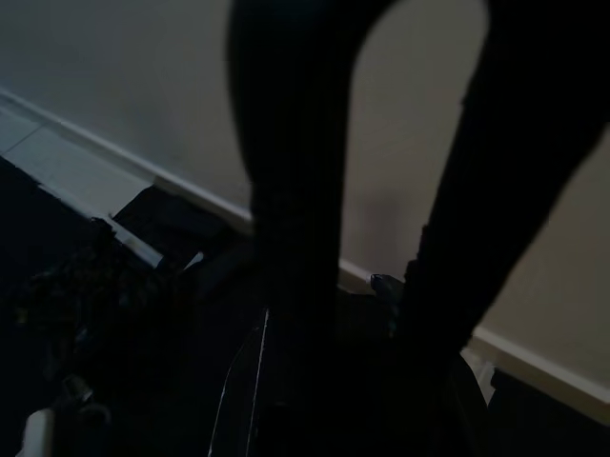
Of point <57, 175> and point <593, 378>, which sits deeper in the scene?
Farther: point <57, 175>
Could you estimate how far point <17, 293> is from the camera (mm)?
Roughly 859 millimetres from the viewpoint.
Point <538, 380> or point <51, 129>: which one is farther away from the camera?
point <51, 129>
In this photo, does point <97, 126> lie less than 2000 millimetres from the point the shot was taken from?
Yes
